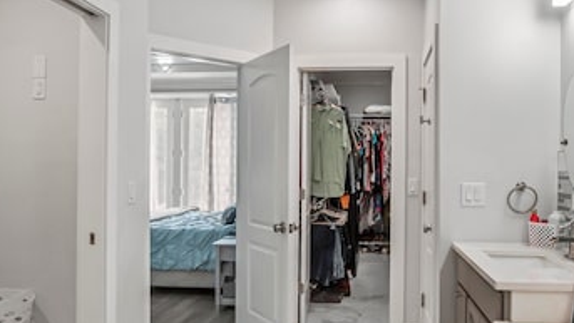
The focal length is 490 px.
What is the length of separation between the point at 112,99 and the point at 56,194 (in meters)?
0.77

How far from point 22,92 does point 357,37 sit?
2095 millimetres

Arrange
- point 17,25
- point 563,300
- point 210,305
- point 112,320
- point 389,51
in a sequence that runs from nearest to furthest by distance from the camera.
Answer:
point 563,300 → point 112,320 → point 17,25 → point 389,51 → point 210,305

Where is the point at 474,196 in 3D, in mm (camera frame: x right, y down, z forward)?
(983, 184, 2451)

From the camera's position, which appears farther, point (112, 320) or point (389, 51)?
point (389, 51)

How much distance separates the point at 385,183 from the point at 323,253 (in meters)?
1.17

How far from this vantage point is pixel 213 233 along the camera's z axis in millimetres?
4465

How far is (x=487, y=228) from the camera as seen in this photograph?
2.44m

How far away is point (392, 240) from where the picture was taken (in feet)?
10.9

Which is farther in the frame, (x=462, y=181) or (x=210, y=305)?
(x=210, y=305)

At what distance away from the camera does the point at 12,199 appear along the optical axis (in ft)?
9.27

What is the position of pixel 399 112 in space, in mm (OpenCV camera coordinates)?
(793, -339, 3334)

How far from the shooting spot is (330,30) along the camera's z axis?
343cm

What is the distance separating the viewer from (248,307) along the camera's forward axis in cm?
326

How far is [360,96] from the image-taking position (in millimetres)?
5708

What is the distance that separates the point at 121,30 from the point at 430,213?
1.96 m

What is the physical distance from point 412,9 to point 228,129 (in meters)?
3.86

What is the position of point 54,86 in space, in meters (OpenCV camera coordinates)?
(-1.26, -0.41, 2.79)

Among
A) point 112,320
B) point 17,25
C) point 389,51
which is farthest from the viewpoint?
point 389,51

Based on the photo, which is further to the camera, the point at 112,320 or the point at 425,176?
the point at 425,176

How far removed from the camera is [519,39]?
2419 mm

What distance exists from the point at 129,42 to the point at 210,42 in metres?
0.69

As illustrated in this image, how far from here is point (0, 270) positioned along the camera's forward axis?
2825mm
